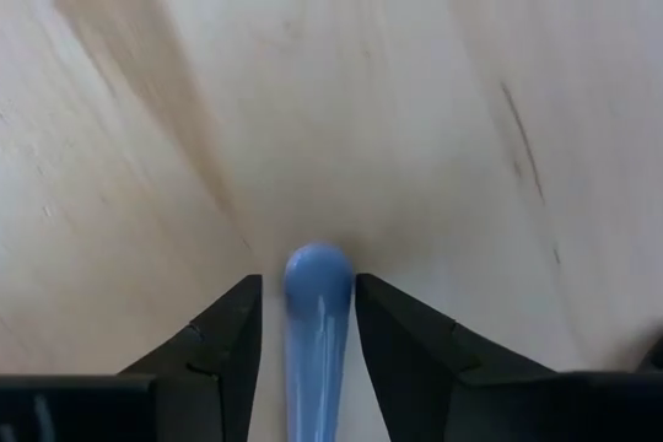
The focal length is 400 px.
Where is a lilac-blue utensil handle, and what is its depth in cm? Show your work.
Position in the image: (318, 322)
Edges: (285, 342), (345, 342)
Span in pixels = 345 - 285 = 60 px
Real span: about 1.8 cm
Depth = focal length * real span / span in pixels = 400 * 1.8 / 60 = 12.0 cm
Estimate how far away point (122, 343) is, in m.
0.121
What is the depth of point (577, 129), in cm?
10.2
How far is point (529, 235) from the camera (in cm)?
11.0
